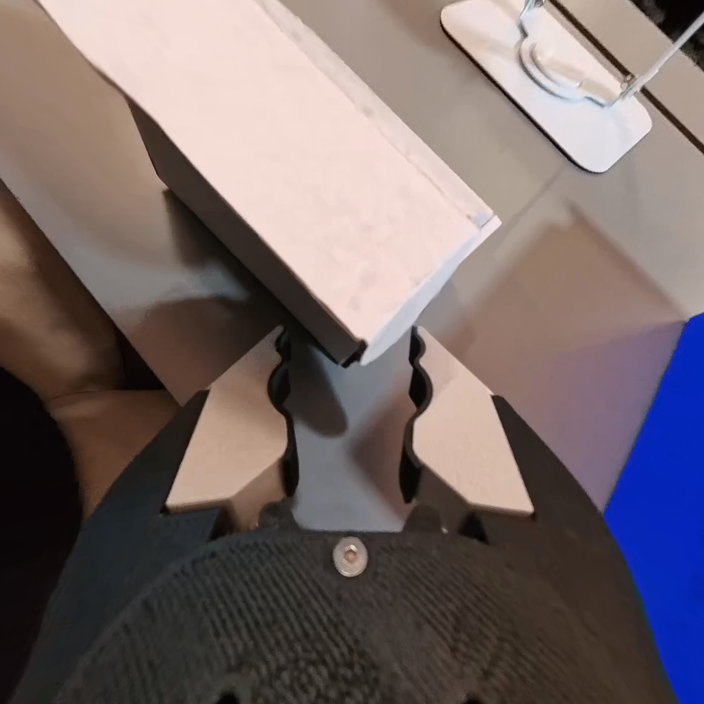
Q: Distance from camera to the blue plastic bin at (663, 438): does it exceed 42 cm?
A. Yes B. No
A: B
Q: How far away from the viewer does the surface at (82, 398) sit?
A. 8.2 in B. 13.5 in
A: A
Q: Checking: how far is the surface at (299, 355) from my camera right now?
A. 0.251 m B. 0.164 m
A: B
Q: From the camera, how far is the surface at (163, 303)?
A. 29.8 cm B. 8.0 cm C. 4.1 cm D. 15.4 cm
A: D
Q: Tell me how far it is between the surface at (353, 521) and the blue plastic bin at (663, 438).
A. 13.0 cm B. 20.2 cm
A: B
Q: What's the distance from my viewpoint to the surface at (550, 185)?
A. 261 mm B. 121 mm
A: A
